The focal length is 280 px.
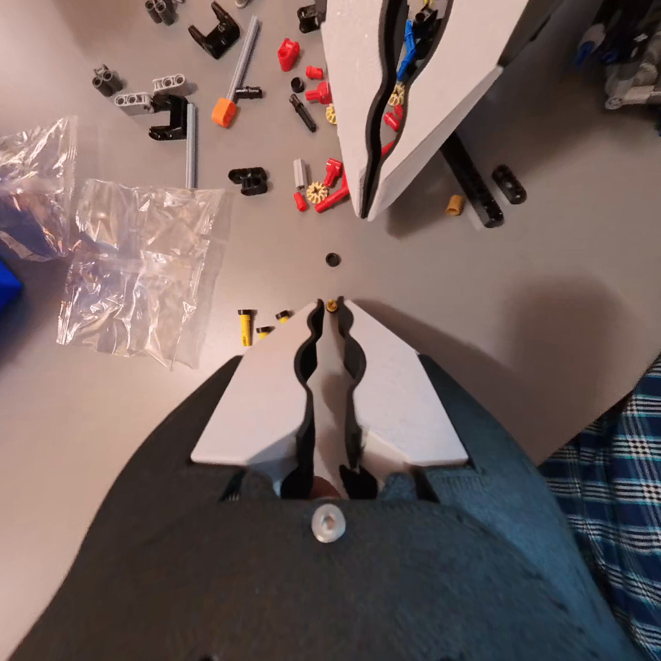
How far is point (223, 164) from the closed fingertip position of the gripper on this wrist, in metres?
0.115

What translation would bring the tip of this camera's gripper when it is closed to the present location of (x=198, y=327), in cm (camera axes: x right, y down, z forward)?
(-8.2, 1.4, 2.1)

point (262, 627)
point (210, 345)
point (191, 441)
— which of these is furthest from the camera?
point (210, 345)

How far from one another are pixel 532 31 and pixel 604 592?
0.268m

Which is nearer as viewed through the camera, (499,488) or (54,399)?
(499,488)

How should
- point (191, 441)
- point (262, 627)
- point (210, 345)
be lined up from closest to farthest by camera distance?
1. point (262, 627)
2. point (191, 441)
3. point (210, 345)

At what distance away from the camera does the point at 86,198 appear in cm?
18.3

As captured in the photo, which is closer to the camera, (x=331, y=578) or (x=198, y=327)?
(x=331, y=578)

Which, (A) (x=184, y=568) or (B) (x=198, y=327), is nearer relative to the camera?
(A) (x=184, y=568)

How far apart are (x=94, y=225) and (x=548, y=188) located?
0.909 feet

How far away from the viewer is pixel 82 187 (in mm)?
185

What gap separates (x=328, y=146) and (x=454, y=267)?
10.6 cm

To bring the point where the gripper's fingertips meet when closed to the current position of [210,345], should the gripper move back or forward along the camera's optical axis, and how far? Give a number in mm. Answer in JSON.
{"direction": "forward", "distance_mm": 20}

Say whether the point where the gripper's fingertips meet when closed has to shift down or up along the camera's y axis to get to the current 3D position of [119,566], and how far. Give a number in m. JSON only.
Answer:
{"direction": "down", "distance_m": 0.056}

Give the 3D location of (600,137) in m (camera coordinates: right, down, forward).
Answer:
(0.148, -0.106, 0.152)

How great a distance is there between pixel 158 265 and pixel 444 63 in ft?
0.571

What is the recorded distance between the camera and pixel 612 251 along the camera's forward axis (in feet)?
0.486

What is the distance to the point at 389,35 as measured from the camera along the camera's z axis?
0.092 m

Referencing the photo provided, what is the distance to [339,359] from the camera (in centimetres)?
16.2

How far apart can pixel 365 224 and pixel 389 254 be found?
0.93 inches

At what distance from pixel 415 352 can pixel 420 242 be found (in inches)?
3.53

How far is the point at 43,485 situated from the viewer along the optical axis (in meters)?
0.179

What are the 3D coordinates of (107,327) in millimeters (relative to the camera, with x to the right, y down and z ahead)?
(-143, -2, 178)

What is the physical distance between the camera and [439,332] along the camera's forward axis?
157 millimetres

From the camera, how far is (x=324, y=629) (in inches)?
1.51

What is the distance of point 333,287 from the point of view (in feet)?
0.541

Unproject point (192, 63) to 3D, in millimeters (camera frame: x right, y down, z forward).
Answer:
(-90, -175, 182)
